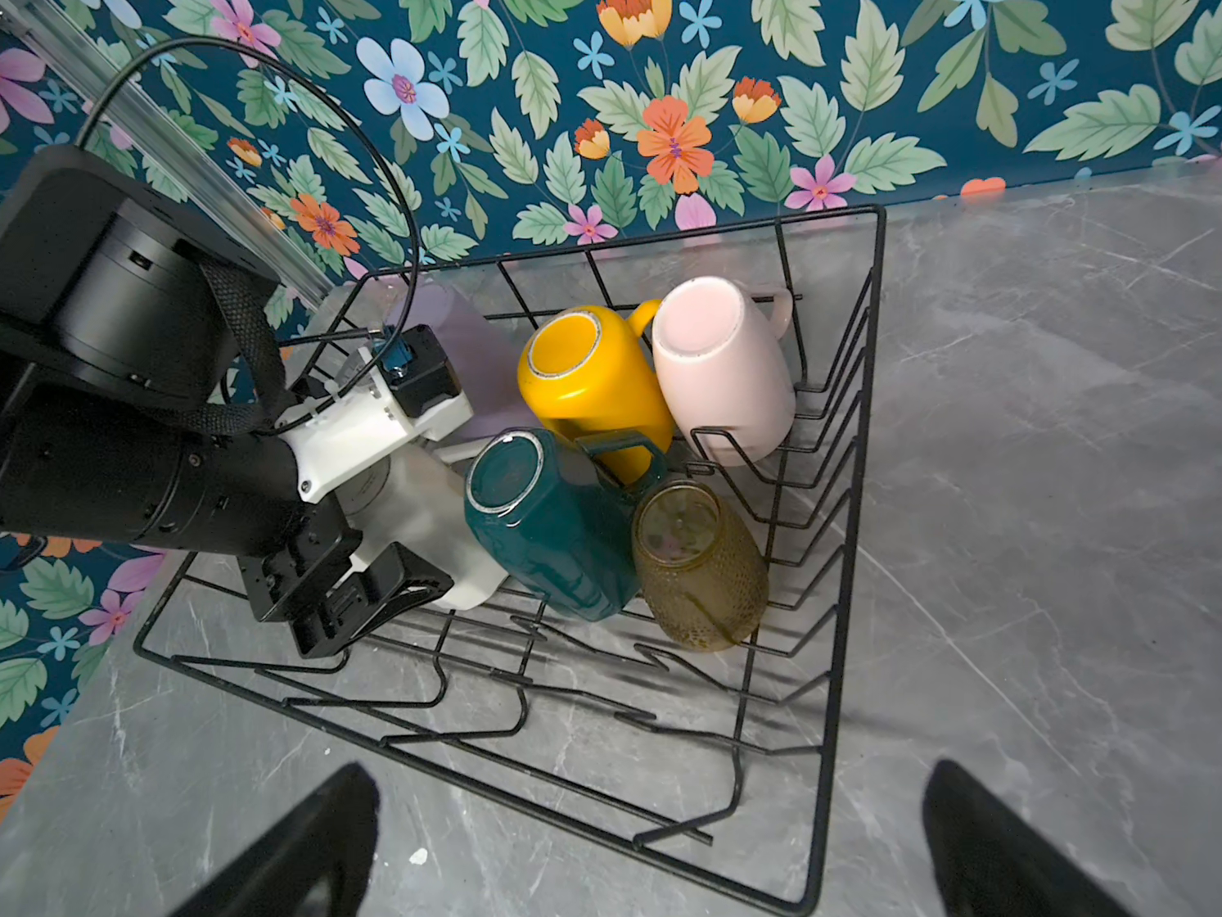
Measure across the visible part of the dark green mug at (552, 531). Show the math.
Actual span ≈ 8.3 cm
Edges: (538, 593), (574, 440)
Apparent span = √((574 - 538)² + (593 - 440)²) = 157 px
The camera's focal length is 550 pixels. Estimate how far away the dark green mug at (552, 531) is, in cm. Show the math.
Distance = focal length × actual span / apparent span = 550 × 8.3 / 157 = 29.1 cm
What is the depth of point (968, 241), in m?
0.426
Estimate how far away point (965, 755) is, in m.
0.279
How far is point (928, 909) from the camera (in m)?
0.256
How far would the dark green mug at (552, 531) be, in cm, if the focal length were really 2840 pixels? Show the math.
Distance = focal length × actual span / apparent span = 2840 × 8.3 / 157 = 150.1 cm
